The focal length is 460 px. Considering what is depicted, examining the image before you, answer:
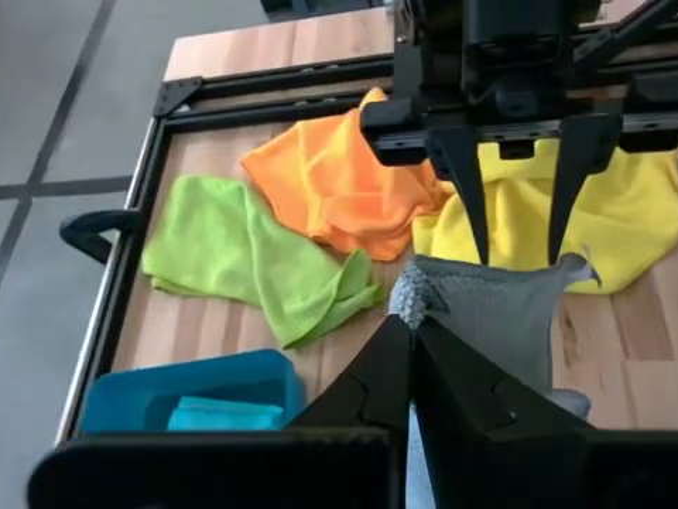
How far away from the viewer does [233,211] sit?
51.7 cm

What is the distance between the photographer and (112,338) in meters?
0.50

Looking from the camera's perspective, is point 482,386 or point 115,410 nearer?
point 482,386

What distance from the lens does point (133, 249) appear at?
540 millimetres

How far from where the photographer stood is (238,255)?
1.618 ft

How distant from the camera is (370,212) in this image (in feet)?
1.51

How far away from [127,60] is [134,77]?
13.3cm

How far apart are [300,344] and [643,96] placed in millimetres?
341

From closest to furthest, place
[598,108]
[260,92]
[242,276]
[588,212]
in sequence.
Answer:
[598,108], [588,212], [242,276], [260,92]

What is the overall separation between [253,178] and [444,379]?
0.49 meters

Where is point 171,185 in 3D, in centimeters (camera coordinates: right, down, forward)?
(-20.4, -8.4, 57.9)

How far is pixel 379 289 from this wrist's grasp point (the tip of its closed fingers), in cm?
33.3

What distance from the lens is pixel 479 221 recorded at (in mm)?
250

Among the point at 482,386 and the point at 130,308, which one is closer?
the point at 482,386

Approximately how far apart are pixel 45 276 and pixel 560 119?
1900 mm

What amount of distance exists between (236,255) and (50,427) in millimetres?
1358

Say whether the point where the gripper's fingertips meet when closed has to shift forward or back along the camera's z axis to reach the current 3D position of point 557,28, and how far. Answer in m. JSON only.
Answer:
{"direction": "forward", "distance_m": 0.094}

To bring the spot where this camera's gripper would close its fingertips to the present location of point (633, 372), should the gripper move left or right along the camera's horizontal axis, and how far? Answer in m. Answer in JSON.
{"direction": "right", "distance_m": 0.230}

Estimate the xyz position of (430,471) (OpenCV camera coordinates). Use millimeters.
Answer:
(17, 41, 85)

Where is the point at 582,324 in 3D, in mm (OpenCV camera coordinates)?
(218, 63, 391)

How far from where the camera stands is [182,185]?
1.815ft

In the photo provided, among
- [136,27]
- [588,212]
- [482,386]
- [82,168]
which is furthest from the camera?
[136,27]

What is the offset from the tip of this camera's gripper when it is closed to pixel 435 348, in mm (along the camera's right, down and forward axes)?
(-1, -3, -24)

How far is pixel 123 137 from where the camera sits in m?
1.92

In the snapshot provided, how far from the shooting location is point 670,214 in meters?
0.40

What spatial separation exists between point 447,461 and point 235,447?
0.166 feet
